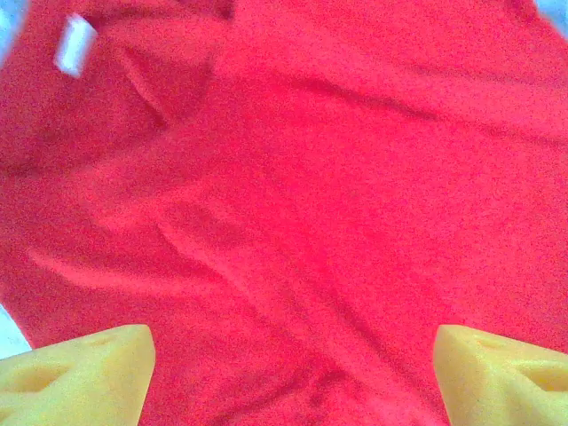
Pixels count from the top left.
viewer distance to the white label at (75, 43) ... 175mm
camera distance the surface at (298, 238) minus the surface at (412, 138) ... -35mm
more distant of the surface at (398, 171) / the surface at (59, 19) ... the surface at (398, 171)
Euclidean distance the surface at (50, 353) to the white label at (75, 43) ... 165mm
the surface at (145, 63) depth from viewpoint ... 186mm
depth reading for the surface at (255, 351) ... 194mm
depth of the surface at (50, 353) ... 73mm
